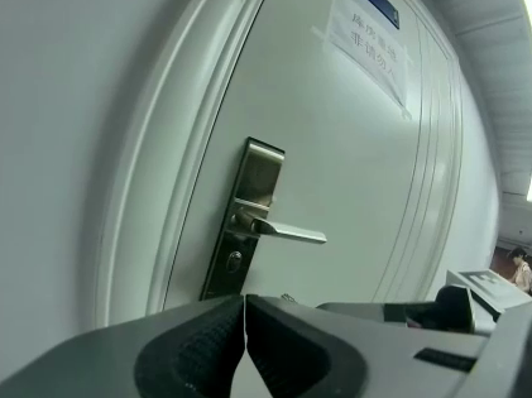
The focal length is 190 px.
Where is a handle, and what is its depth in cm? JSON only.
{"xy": [257, 225], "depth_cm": 26.8}
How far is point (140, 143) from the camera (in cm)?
23.4
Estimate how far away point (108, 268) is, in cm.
24.2
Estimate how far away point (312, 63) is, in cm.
31.2
